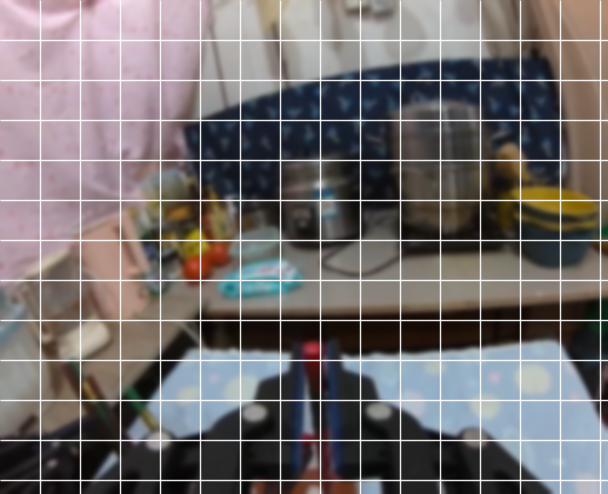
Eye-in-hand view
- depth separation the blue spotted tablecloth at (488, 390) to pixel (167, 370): 23.0 cm
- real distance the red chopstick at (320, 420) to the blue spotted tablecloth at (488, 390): 36.7 cm
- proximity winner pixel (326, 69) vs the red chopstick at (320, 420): the red chopstick at (320, 420)
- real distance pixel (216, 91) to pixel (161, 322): 102.6 cm
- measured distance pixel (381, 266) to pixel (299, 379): 66.0 cm
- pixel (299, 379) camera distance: 9.4 cm
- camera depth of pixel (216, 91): 120.1 cm
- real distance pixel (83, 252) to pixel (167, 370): 34.1 cm
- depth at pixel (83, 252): 59.6 cm
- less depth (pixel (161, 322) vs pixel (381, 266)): pixel (161, 322)
